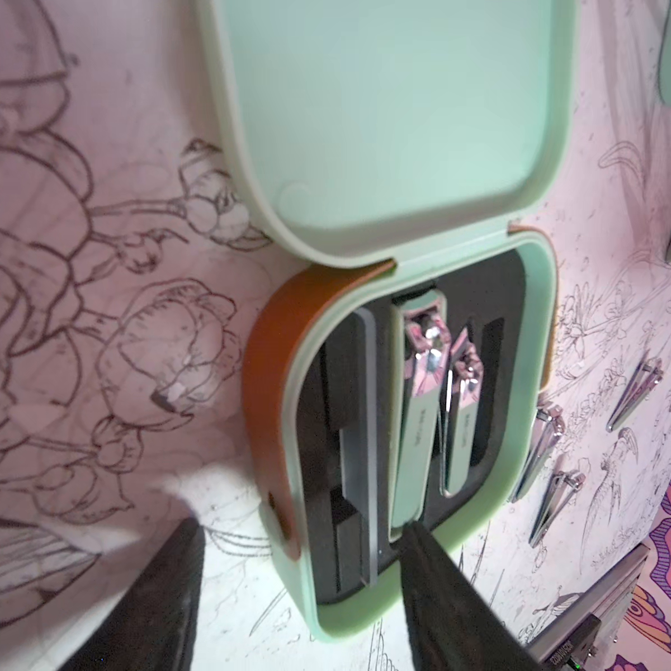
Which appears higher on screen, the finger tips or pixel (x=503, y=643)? The finger tips.
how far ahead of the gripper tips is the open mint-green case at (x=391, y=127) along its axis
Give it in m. 0.025
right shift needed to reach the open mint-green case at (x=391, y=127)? Yes.
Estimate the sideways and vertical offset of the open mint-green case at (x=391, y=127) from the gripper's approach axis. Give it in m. right by 0.018, then up by 0.088
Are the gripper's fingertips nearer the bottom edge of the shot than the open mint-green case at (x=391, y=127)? Yes.
